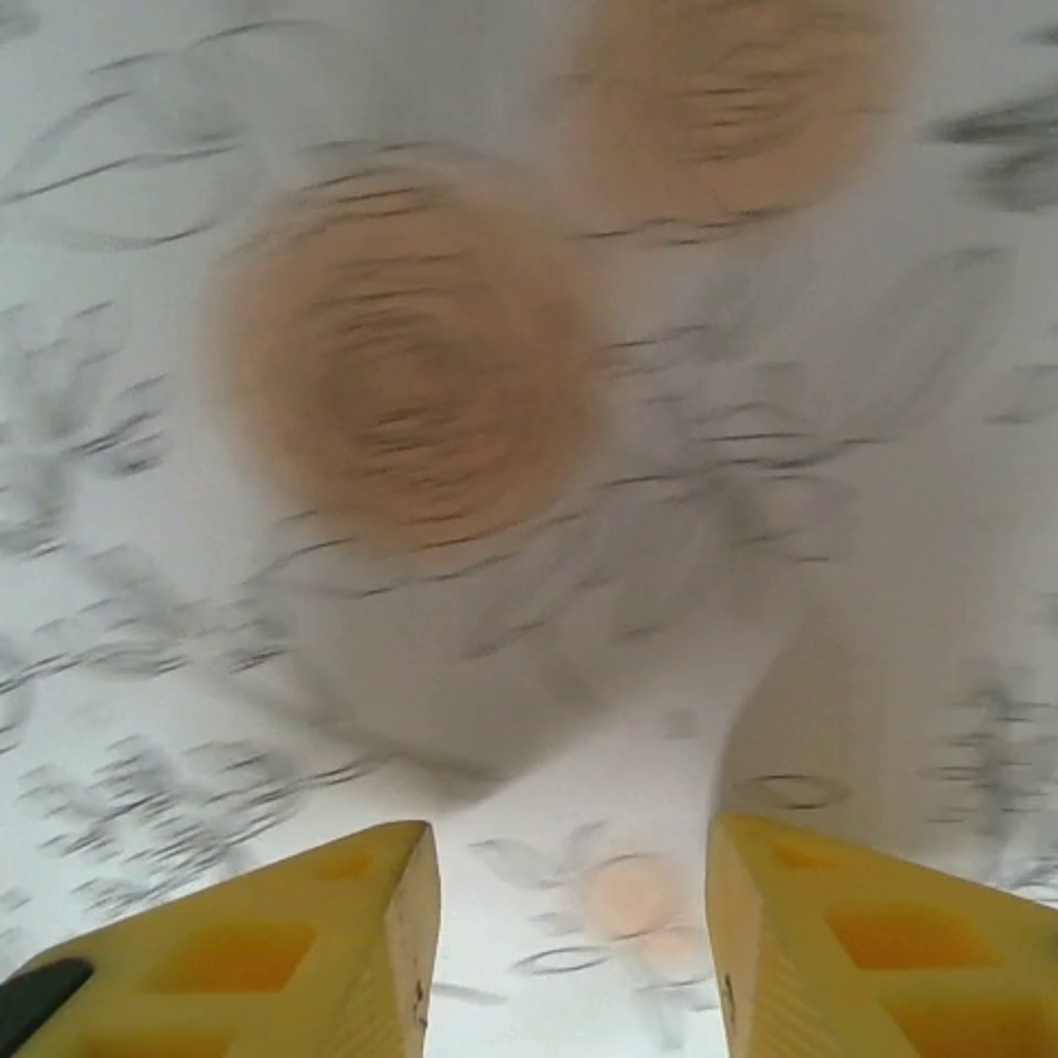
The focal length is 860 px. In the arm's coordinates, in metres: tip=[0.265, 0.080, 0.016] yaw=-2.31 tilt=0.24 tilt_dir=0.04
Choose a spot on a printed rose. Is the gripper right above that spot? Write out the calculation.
Printed rose: pixel (411, 329)
Spot straight below the gripper: (581, 820)
Offset right in the image ≈ -0.017 m
Offset up in the image ≈ 0.055 m
Image right, in the arm's axes = (cos(yaw), sin(yaw)) = (cos(-2.31), sin(-2.31)) = (-0.674, -0.739)
Image up, in the arm's axes = (-sin(yaw), cos(yaw)) = (0.739, -0.674)
Move = offset right × image right + offset up × image up = -0.017 × (-0.674, -0.739) + 0.055 × (0.739, -0.674) = (0.052, -0.025) m
Target = tip + move = (0.265, 0.080) + (0.052, -0.025) = (0.317, 0.055) m
Distance to move = √(0.052² + (-0.025)²) = 0.058 m
Lined up (within 0.02 m)? 0.058 ≥ 0.02, so no
